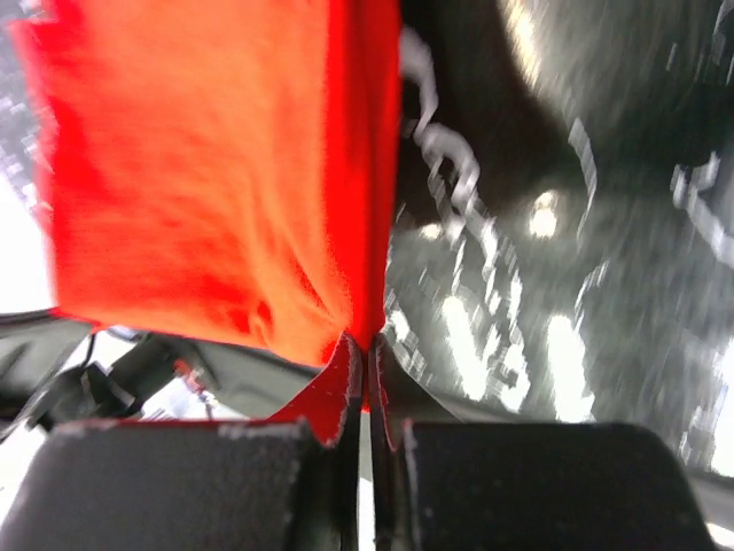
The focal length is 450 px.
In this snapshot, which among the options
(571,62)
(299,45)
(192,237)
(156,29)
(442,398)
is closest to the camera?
(571,62)

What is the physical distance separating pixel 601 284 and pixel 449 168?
2.78 inches

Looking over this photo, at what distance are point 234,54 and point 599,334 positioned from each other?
18.2 cm

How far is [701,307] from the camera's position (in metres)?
0.14

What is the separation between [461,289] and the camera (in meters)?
0.21

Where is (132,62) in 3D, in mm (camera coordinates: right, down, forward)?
(-110, -100, 204)

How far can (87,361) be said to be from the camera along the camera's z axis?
1.648ft

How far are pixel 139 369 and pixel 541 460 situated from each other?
57.5 cm

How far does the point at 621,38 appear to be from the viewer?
0.12 meters

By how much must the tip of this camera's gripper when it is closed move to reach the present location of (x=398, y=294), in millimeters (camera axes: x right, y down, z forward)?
(16, -12, 88)

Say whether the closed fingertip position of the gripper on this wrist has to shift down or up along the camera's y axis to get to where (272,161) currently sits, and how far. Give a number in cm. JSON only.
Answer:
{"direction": "up", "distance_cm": 6.8}

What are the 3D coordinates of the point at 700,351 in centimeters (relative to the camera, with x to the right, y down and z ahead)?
(11.4, 2.5, 15.4)

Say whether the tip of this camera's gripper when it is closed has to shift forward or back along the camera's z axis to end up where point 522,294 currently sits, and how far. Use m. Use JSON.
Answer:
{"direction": "forward", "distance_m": 0.038}

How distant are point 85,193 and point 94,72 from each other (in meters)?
0.06

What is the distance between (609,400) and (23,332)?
0.32 meters

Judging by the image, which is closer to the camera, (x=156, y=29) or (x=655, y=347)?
(x=655, y=347)

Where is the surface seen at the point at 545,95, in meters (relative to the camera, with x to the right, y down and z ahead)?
(0.054, -0.057, 0.138)

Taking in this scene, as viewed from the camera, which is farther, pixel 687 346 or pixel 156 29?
pixel 156 29

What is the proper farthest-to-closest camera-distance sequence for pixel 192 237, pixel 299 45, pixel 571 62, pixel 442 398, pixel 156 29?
pixel 442 398, pixel 192 237, pixel 156 29, pixel 299 45, pixel 571 62

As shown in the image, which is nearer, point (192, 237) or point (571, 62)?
point (571, 62)

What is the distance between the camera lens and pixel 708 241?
0.436ft

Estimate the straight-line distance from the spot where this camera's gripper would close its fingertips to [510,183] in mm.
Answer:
76

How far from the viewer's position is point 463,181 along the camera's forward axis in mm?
173

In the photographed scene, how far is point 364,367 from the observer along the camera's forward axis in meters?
0.11

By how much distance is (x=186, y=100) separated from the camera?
20.2 cm

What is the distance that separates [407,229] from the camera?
206 mm
